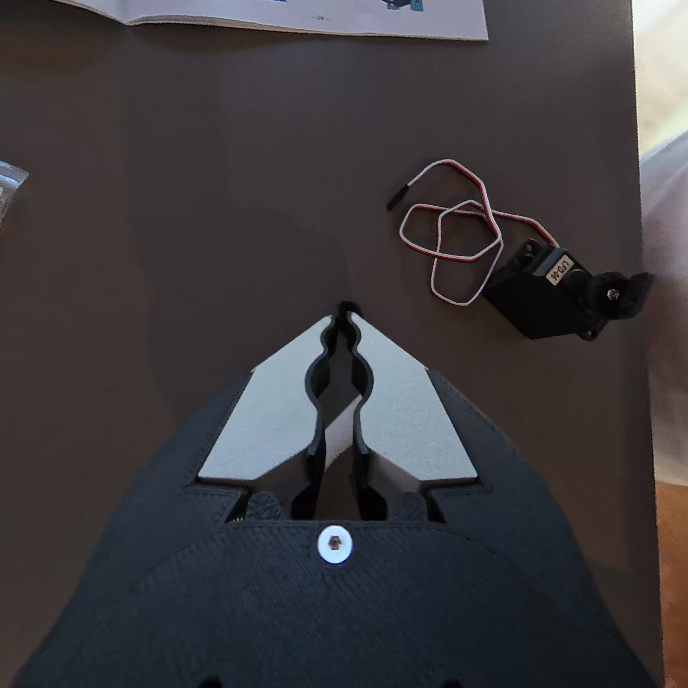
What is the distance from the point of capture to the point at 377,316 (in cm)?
16.0

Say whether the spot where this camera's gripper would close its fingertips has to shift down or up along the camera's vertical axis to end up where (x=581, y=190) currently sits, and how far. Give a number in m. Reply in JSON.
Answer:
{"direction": "up", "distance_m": 0.082}

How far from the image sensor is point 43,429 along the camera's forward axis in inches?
5.38

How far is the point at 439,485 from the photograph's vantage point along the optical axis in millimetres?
63

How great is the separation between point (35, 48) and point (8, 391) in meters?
0.175

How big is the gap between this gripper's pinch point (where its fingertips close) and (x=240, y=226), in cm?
7.4

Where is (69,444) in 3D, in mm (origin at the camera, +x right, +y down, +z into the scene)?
(-131, 48, 138)

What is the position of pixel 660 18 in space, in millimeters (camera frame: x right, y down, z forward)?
(1680, -1727, 1530)

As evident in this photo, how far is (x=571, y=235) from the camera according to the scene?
17.7cm

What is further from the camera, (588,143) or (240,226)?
(588,143)

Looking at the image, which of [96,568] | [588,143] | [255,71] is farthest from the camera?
[588,143]

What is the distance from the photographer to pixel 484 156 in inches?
6.87

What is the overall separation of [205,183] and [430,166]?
0.409 ft

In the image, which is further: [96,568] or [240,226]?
[240,226]

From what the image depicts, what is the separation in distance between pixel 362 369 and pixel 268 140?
0.144 metres

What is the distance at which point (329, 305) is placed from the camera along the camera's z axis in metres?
0.157

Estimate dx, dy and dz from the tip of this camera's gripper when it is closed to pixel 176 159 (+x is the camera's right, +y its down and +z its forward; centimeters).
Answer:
(-8.9, -8.4, 0.1)

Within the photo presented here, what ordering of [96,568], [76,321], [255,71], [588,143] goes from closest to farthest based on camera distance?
[96,568]
[76,321]
[255,71]
[588,143]

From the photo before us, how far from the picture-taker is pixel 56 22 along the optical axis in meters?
0.151

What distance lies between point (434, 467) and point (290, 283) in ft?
0.390

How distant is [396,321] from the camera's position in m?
0.161

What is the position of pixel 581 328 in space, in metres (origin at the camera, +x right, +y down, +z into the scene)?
(0.110, -0.007, 0.134)

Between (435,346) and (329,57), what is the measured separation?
0.179 metres

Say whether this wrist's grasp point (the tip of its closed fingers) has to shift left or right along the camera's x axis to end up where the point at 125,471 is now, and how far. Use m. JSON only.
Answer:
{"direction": "left", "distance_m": 0.105}

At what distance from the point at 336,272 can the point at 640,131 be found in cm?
224.7

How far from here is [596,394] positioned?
0.170 meters
